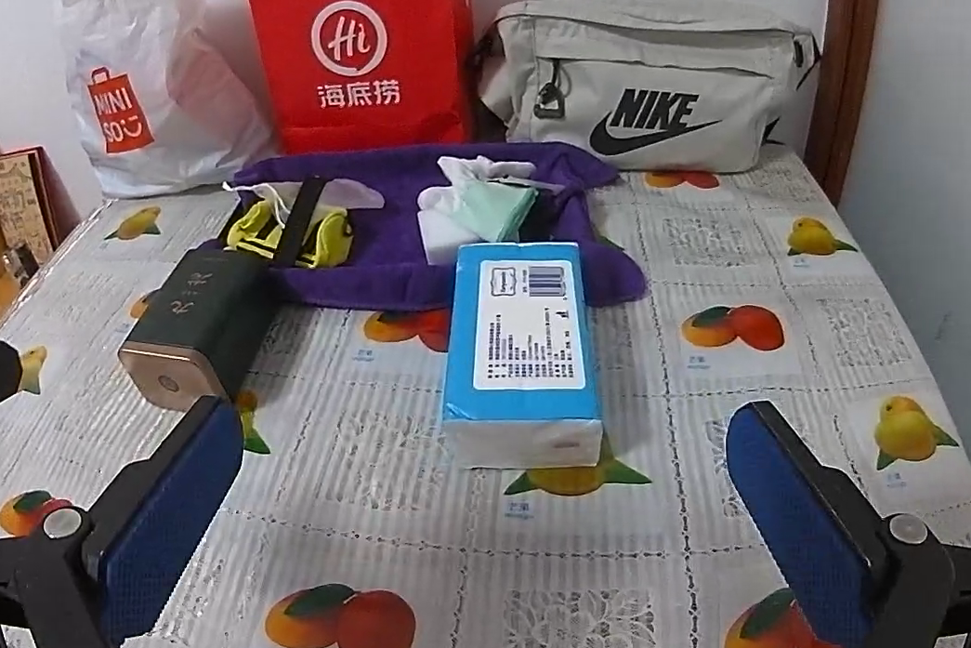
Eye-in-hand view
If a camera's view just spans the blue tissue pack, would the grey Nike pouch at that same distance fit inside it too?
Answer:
No.
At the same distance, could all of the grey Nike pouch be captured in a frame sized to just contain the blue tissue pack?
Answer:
No.
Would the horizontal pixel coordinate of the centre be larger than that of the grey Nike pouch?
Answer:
No.
